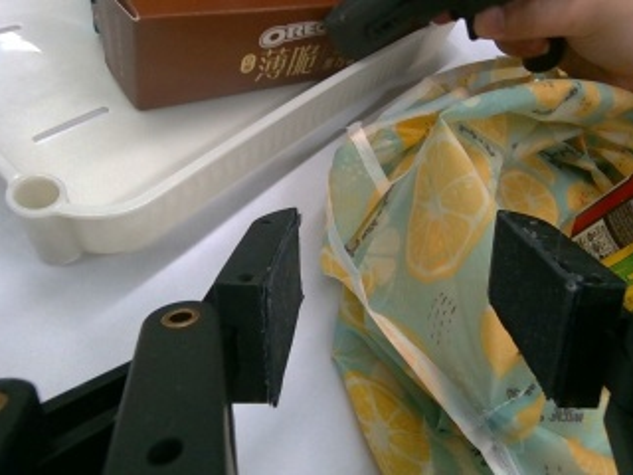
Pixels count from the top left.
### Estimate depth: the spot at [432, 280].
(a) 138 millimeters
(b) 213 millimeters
a

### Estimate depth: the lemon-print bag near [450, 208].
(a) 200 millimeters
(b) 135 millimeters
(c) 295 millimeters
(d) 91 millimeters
b

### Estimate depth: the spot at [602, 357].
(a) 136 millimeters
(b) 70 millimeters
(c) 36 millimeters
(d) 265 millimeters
b

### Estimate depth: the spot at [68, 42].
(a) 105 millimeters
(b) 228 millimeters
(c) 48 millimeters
b

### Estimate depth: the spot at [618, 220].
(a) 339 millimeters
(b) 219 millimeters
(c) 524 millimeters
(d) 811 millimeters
b

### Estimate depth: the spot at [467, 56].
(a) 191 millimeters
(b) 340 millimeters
b

